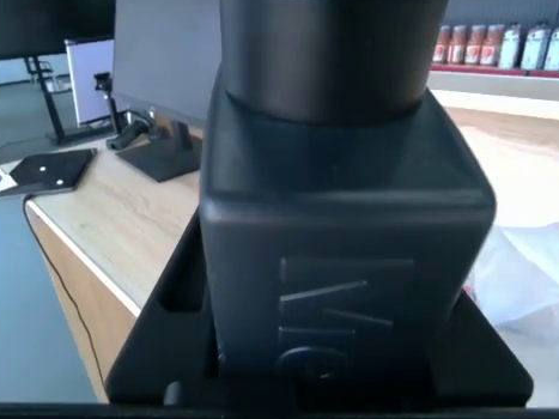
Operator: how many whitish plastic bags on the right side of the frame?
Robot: just one
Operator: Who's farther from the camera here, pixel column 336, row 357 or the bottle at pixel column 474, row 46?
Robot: bottle at pixel column 474, row 46
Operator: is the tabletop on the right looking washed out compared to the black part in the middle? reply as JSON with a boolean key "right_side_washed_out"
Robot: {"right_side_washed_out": true}
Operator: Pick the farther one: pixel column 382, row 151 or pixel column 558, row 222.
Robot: pixel column 558, row 222
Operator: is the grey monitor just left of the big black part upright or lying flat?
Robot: upright
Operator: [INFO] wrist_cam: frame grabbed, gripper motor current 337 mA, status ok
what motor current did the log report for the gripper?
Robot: 337 mA
